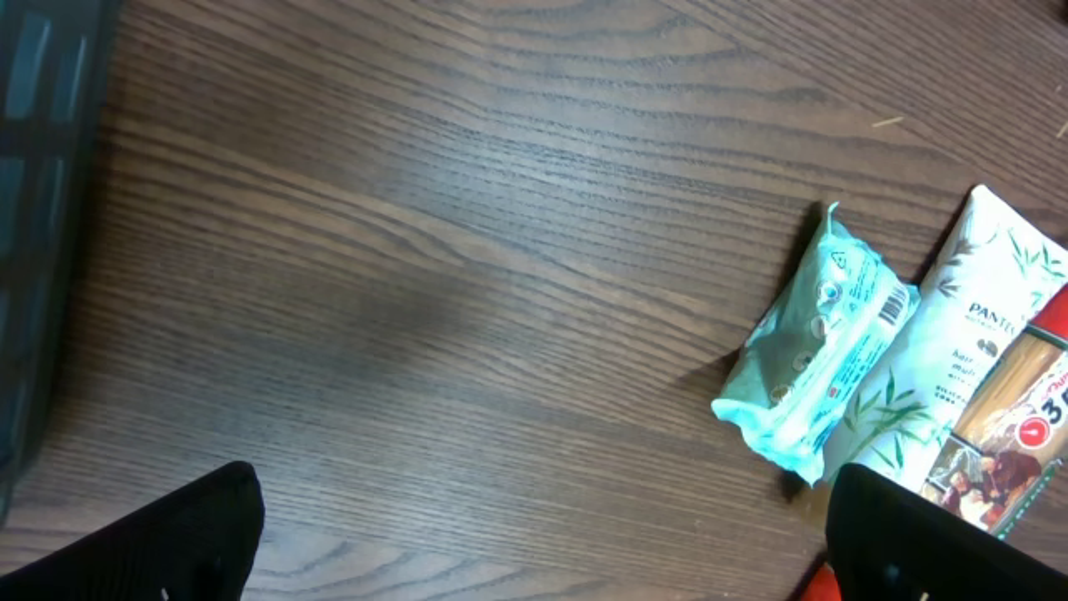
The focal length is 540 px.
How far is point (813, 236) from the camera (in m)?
0.272
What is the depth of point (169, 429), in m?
0.234
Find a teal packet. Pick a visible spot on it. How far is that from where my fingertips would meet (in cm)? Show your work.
Where the fingertips would meet: at (530, 494), depth ≈ 9.5 cm
Teal packet: at (825, 333), depth ≈ 25.8 cm
Forward = object depth - fingertip depth = 25.8 - 9.5 = 16.3 cm
Right of the fingertips ≈ 13.9 cm
Down from the fingertips ≈ -1.9 cm
Distance = √(forward² + right² + down²) = √(16.3² + 13.9² + (-1.9)²) = 21.5 cm
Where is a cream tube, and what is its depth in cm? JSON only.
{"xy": [995, 276], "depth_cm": 28.7}
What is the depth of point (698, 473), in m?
0.302
